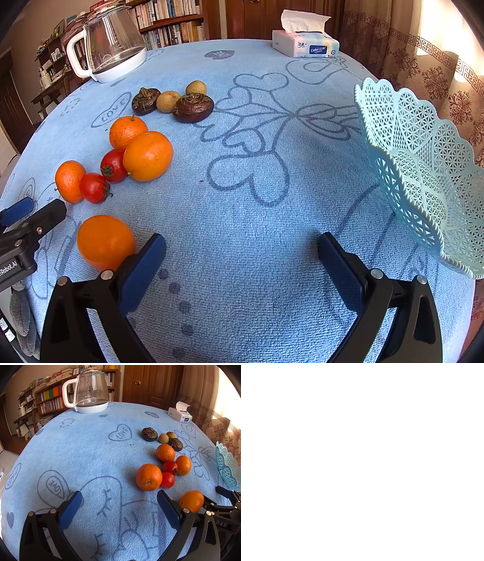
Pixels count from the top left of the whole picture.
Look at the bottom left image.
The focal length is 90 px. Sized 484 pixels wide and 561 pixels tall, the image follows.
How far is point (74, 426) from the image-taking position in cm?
23.1

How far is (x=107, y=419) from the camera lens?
0.893 ft

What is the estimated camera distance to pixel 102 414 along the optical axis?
300 mm

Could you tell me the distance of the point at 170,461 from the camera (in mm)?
146

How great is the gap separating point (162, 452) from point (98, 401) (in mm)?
308

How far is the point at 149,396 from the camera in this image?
101.9 cm

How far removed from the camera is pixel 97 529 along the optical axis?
0.089 meters

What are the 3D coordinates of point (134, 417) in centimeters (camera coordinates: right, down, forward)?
(5.3, -16.3, 29.2)

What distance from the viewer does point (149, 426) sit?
0.261 meters

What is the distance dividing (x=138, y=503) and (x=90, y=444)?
0.490 feet

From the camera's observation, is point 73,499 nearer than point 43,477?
Yes

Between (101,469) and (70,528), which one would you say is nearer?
(70,528)

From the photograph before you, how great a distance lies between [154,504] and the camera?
11.9 centimetres

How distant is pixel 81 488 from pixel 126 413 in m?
0.310

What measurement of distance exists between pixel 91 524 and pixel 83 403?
38.3 cm

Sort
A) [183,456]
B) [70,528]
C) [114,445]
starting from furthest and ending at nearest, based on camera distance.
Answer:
[114,445]
[183,456]
[70,528]

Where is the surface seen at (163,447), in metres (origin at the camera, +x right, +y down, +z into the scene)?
(0.081, -0.031, 0.154)
